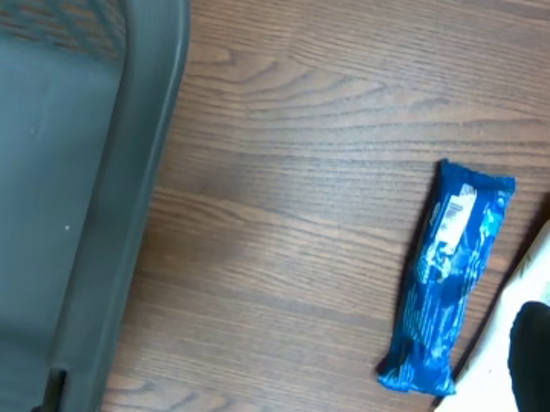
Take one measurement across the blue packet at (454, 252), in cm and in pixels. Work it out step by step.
Physical span ≈ 17.8 cm
Opposite edges: (414, 389), (478, 173)
Apparent span = √((478 − 414)² + (389 − 173)²) = 225 px
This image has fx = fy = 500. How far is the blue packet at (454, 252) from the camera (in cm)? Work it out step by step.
Distance = focal length × physical span ÷ apparent span = 500 × 17.8 ÷ 225 = 39.6 cm
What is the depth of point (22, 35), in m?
0.39
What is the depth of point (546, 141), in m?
0.41
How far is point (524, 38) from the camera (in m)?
0.41
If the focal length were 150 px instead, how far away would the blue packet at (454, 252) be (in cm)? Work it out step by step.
Distance = focal length × physical span ÷ apparent span = 150 × 17.8 ÷ 225 = 11.9 cm
